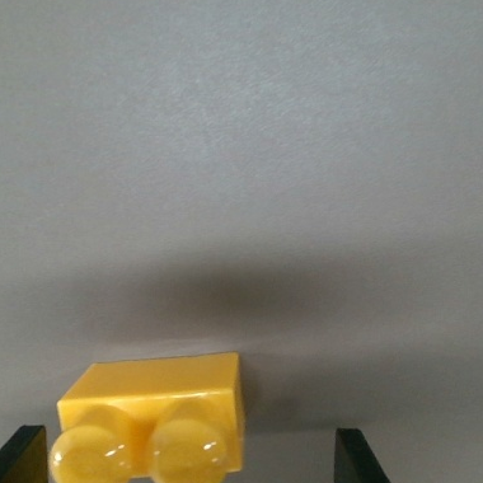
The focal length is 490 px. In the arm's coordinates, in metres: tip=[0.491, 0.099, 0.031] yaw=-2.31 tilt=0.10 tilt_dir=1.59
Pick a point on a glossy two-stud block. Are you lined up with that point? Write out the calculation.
Glossy two-stud block: pixel (164, 418)
Spot straight below the gripper: (192, 439)
Offset right in the image ≈ -0.009 m
Offset up in the image ≈ 0.010 m
Image right, in the arm's axes = (cos(yaw), sin(yaw)) = (cos(-2.31), sin(-2.31)) = (-0.674, -0.739)
Image up, in the arm's axes = (-sin(yaw), cos(yaw)) = (0.739, -0.674)
Move = offset right × image right + offset up × image up = -0.009 × (-0.674, -0.739) + 0.010 × (0.739, -0.674) = (0.013, 0.000) m
New position = tip + move = (0.491, 0.099) + (0.013, 0.000) = (0.504, 0.099) m
Length of the move = √(0.013² + 0.000²) = 0.013 m
Lined up (within 0.02 m)? 0.013 < 0.02, so yes
